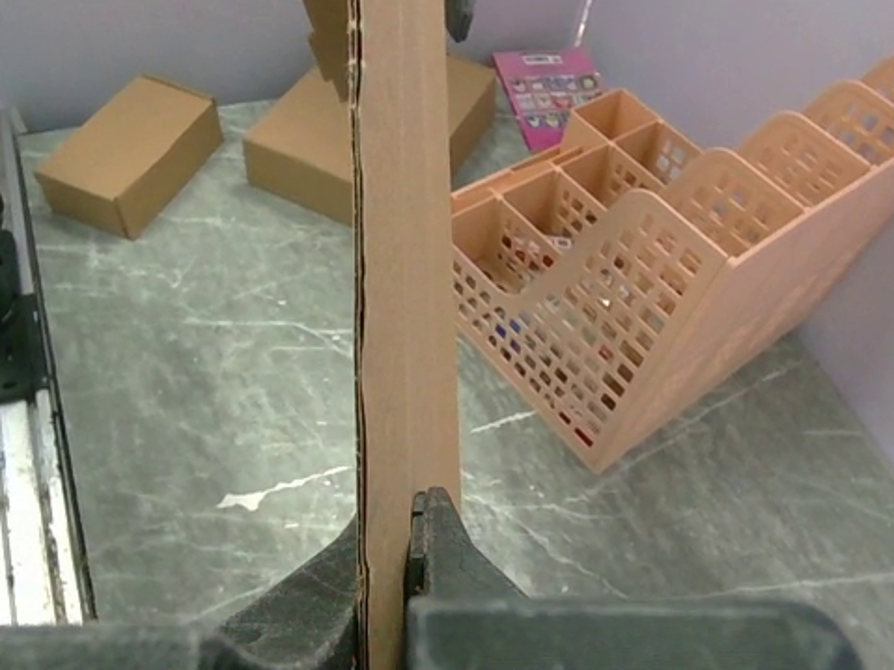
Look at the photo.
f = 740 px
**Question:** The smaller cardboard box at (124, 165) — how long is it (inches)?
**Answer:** around 7.6 in

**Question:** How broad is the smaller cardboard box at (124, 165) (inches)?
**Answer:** around 4.5 in

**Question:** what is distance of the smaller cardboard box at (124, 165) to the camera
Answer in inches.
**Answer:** around 28.5 in

